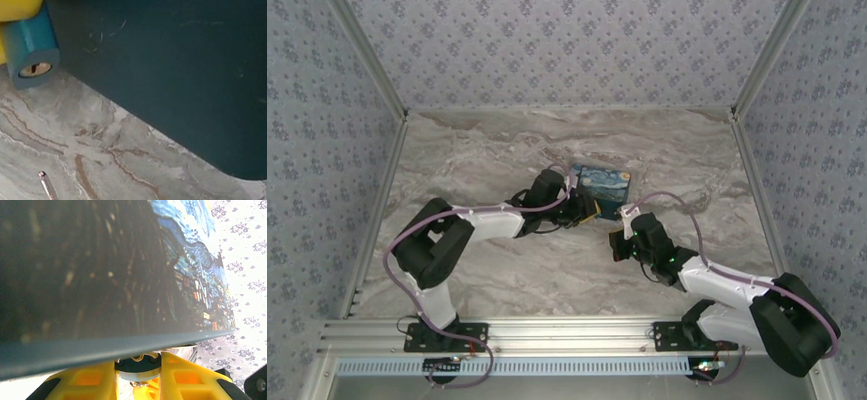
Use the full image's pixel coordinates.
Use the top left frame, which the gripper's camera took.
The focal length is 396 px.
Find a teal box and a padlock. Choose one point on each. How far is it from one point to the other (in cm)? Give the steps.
Teal box: pixel (220, 18), depth ≈ 7.1 cm
Padlock: pixel (29, 45), depth ≈ 8.6 cm
Offset across the image ≈ 3.6 cm
Depth offset = 8.6 - 7.1 = 1.5 cm
Straight-line distance = sqrt(offset across the image^2 + depth offset^2) = sqrt(3.6^2 + 1.5^2) = 3.9 cm
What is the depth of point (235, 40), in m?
0.071
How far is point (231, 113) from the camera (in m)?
0.084
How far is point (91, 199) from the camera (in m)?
0.161
